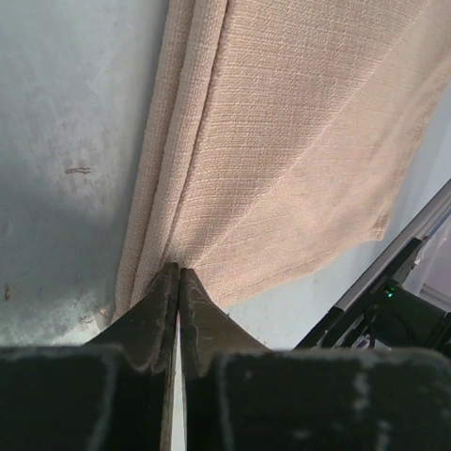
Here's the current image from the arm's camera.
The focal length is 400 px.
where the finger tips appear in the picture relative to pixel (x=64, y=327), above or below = above
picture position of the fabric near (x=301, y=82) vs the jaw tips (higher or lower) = higher
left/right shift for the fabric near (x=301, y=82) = 45 mm to the right
